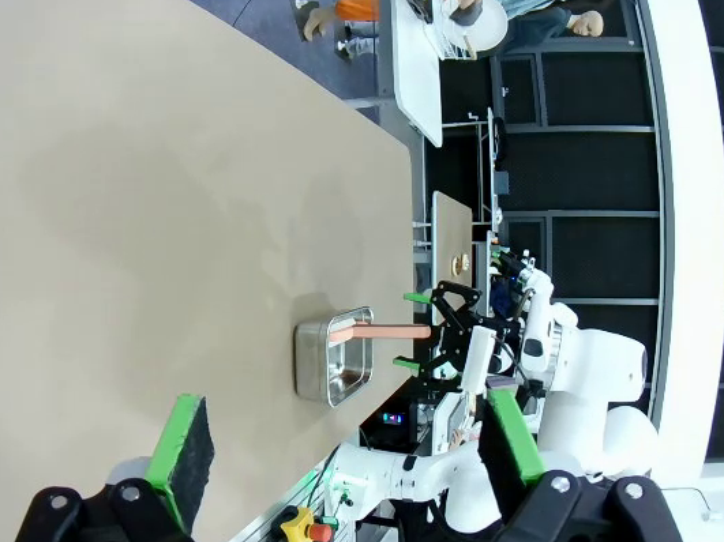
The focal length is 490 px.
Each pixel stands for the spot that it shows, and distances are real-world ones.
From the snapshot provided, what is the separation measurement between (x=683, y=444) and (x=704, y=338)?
99.2 centimetres

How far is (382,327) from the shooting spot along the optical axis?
2.229ft

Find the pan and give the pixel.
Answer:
(334,360)

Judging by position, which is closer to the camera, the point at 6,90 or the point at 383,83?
the point at 6,90

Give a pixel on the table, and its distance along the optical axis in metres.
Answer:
[111,179], 0.358 metres

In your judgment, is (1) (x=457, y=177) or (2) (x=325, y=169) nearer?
(2) (x=325, y=169)

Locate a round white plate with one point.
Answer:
(484, 26)

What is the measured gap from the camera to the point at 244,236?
21.54 inches

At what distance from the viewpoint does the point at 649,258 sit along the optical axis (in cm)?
405.9

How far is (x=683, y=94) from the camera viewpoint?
362.4 cm

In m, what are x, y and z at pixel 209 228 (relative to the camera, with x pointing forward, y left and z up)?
(0.485, 0.155, 0.044)

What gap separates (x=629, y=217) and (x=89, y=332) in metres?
4.69

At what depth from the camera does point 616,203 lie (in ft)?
13.73

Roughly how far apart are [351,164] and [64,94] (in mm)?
590

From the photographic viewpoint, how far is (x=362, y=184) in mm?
912

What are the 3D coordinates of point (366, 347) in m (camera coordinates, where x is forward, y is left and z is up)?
(0.798, -0.007, -0.125)

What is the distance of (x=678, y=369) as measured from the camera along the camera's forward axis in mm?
3723

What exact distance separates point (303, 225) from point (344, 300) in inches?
7.31

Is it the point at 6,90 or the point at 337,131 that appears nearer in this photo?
the point at 6,90

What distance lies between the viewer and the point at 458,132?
4.72 meters
